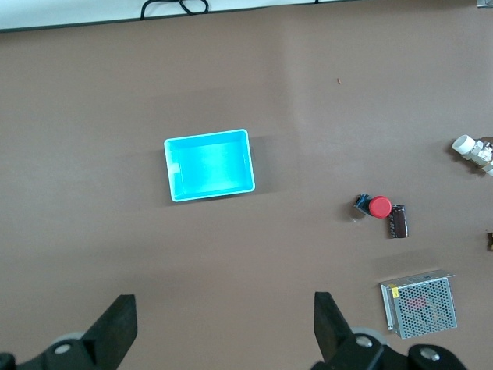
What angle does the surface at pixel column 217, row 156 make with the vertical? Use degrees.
89 degrees.
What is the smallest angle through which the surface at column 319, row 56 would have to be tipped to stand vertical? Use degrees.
90 degrees.
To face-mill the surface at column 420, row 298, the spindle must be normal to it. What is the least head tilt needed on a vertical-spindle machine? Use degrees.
3 degrees.
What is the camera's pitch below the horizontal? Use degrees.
89 degrees.
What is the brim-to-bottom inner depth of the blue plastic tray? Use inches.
3 inches.
